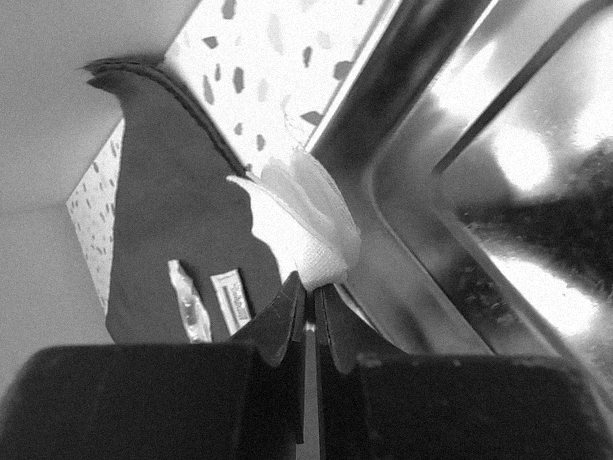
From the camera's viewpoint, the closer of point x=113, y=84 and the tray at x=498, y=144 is the tray at x=498, y=144.
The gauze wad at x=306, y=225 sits 12 cm from the camera.
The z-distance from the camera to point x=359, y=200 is 18 cm.
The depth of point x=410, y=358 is 3 cm.
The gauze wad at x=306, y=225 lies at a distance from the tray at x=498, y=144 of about 8 cm.
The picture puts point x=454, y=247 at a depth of 16 cm.
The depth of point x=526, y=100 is 13 cm.
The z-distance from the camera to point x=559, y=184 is 13 cm.
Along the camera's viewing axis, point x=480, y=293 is 16 cm out.
